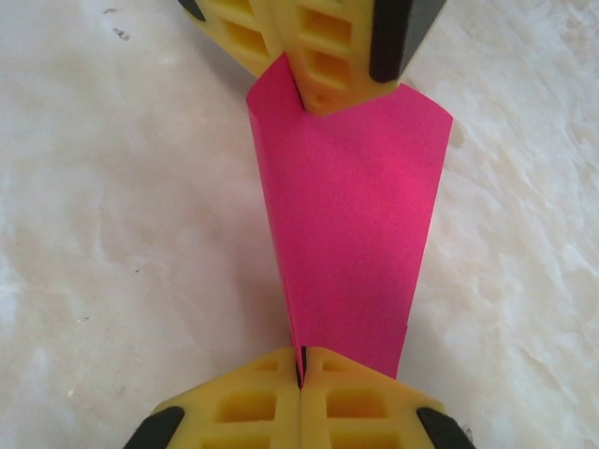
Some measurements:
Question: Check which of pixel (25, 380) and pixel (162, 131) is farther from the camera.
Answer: Between pixel (25, 380) and pixel (162, 131), the greater distance from the camera belongs to pixel (162, 131).

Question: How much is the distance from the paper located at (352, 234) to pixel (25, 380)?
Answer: The distance of the paper located at (352, 234) from pixel (25, 380) is about 95mm.

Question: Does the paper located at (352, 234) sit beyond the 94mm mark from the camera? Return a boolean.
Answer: True

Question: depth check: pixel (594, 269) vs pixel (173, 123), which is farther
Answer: Of pixel (594, 269) and pixel (173, 123), the more distant from the viewpoint is pixel (594, 269).

